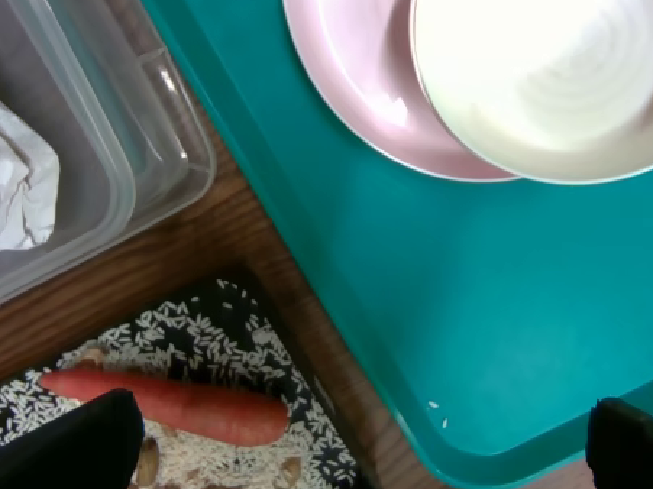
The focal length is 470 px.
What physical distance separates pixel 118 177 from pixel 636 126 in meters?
0.245

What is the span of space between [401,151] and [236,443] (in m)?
0.174

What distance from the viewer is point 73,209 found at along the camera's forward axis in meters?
0.251

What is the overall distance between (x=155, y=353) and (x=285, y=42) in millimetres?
181

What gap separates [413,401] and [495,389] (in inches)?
1.95

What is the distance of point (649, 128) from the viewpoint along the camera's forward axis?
0.190 m

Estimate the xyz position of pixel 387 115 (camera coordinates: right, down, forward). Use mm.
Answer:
(30, -63, 228)

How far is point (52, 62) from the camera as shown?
0.764 ft

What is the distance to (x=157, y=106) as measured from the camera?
0.767ft

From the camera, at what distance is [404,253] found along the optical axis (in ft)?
0.829

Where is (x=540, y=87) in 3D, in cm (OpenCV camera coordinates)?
(10.5, -7.7, 22.1)

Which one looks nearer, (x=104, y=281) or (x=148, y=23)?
(x=148, y=23)

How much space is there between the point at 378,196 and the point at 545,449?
18.3cm

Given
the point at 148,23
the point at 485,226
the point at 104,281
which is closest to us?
the point at 148,23

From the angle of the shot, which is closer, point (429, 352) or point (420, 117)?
point (420, 117)

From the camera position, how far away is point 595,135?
20.9 cm

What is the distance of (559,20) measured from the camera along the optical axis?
21.5 centimetres

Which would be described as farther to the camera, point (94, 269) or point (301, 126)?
point (94, 269)

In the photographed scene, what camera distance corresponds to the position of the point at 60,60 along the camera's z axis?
232mm

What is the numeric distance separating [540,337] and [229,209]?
0.188 m

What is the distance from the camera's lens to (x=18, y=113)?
0.241m

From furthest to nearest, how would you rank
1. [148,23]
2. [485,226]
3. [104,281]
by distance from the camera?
1. [104,281]
2. [485,226]
3. [148,23]

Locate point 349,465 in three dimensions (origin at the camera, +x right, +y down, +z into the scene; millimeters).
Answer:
(15, 134, 284)
